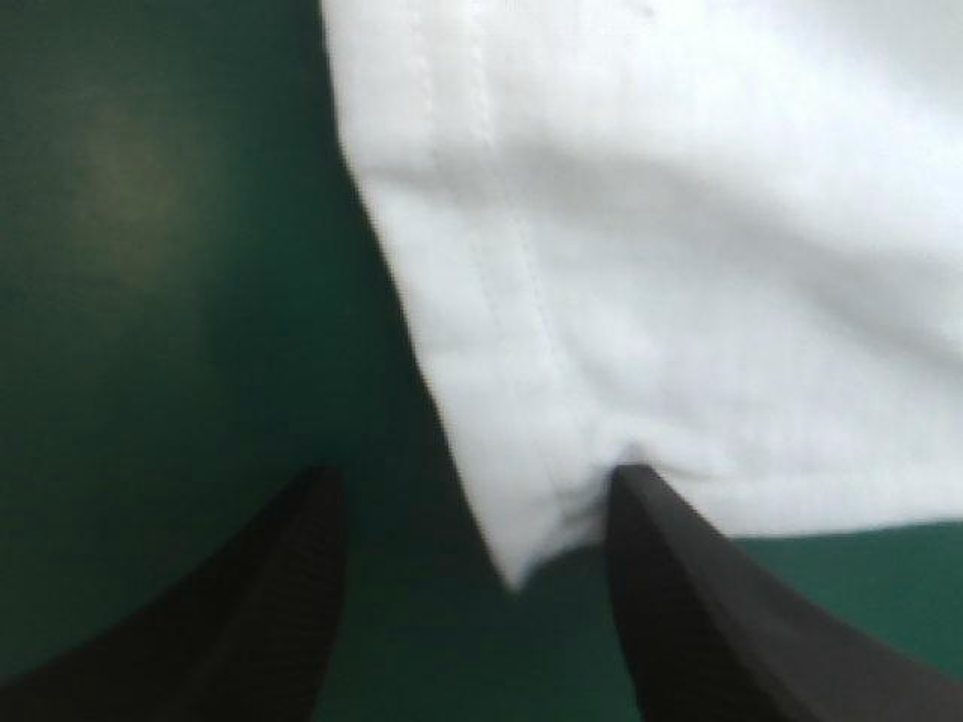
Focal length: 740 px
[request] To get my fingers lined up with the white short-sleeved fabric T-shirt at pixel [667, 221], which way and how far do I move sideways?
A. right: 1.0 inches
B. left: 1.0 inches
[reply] A. right: 1.0 inches
